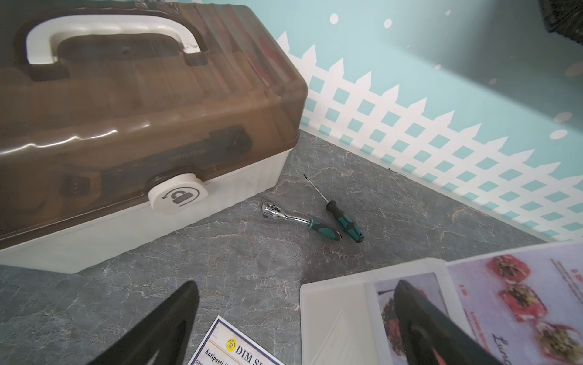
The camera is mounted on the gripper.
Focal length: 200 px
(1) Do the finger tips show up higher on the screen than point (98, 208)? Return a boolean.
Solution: False
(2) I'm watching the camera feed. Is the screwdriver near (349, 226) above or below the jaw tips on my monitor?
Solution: Above
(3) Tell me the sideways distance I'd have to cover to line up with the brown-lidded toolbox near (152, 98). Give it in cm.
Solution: 11.1 cm left
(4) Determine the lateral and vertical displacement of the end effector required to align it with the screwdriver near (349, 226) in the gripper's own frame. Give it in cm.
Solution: 10.1 cm right; 15.4 cm down
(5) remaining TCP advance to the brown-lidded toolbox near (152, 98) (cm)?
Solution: 10.7 cm
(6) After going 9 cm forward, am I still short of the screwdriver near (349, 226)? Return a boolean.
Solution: True
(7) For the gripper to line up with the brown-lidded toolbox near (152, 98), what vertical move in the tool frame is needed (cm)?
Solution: 6.8 cm up
